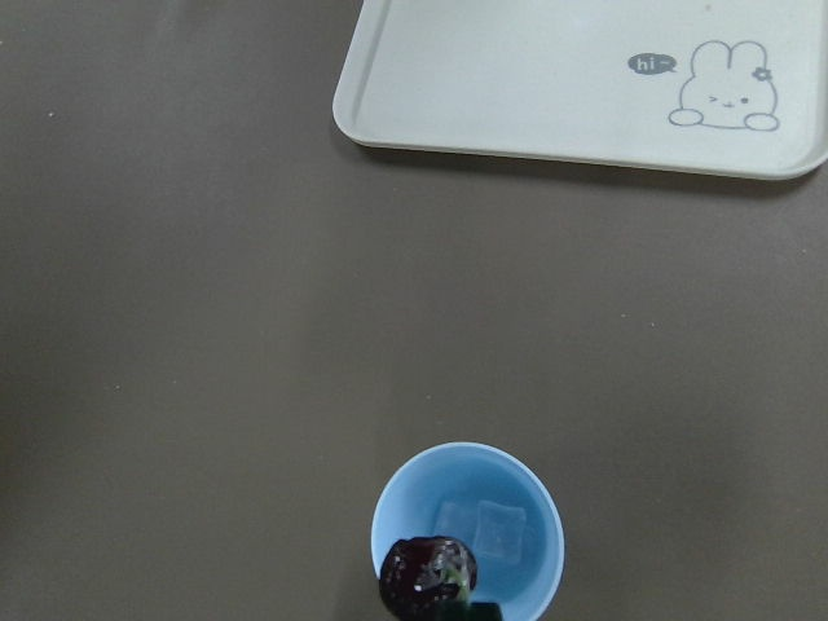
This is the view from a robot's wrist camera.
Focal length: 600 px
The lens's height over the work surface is 333 mm.
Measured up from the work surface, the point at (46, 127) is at 0 mm.
